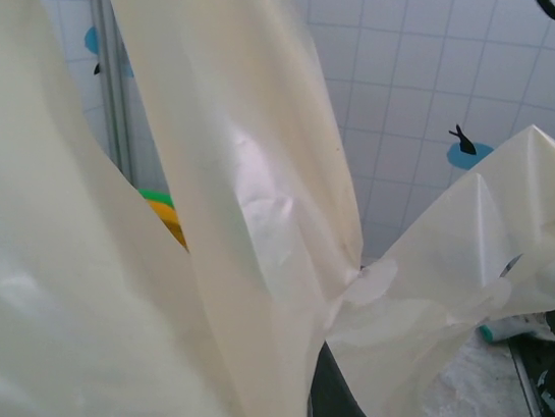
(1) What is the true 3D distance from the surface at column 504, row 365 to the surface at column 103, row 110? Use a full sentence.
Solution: The distance from the surface at column 504, row 365 to the surface at column 103, row 110 is 79.0 centimeters.
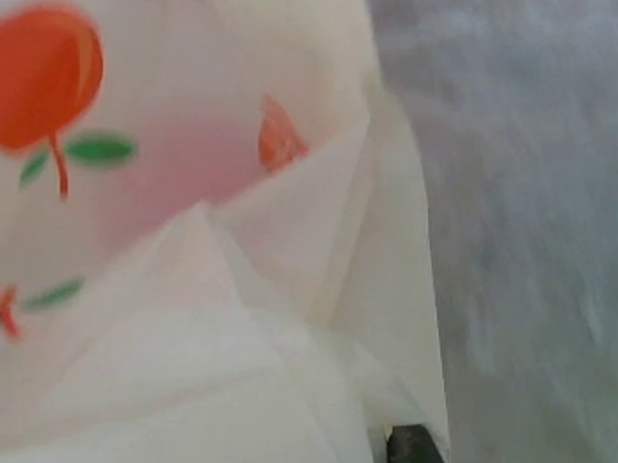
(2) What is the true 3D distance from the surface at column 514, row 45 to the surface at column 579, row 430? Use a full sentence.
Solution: The distance from the surface at column 514, row 45 to the surface at column 579, row 430 is 15.8 centimeters.
